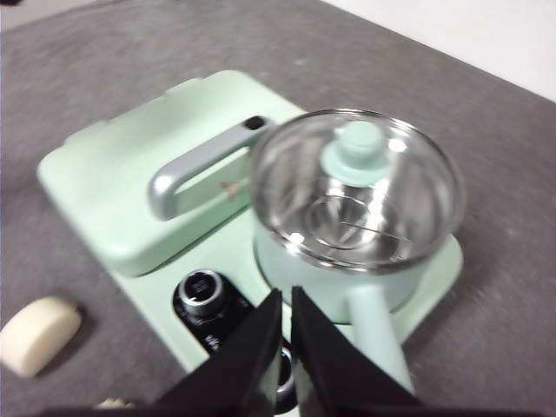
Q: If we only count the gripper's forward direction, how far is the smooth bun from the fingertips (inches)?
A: The smooth bun is 6.3 inches ahead.
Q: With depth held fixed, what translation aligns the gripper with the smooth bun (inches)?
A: 8.0 inches left and 5.6 inches down, roughly.
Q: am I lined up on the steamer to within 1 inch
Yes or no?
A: No.
